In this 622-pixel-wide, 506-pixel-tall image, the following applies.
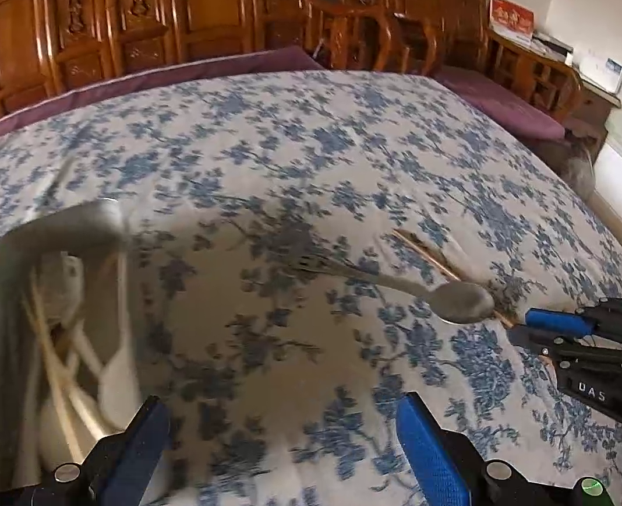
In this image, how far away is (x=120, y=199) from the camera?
0.319 metres

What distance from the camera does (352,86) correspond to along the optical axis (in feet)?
1.920

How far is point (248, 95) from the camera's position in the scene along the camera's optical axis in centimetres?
51.8

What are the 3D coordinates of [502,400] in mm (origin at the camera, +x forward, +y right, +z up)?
(206, 135, -96)

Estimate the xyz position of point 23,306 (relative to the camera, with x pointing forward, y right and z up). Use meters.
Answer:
(0.216, -0.228, -0.034)

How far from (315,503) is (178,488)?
0.076 meters

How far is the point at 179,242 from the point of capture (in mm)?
281

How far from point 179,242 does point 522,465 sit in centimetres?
30.8

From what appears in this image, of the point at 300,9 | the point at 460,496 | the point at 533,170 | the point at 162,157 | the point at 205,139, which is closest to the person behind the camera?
the point at 460,496

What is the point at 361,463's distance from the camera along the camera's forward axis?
0.570ft

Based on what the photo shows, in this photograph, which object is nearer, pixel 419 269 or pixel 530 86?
pixel 419 269

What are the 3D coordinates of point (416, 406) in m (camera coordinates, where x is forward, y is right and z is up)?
(0.098, 0.033, -0.045)

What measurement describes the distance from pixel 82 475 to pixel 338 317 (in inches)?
7.82

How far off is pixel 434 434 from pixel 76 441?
0.175 m

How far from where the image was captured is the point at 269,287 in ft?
0.843

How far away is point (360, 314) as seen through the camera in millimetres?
247

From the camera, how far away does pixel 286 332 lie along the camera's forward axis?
0.231m

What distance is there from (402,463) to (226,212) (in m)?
0.244

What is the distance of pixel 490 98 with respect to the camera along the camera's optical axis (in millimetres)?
958

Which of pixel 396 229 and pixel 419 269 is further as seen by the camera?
pixel 396 229

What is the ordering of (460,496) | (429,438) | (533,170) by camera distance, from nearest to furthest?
(460,496) < (429,438) < (533,170)

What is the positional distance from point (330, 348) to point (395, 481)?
9.4 centimetres

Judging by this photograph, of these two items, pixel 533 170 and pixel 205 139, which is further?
pixel 533 170
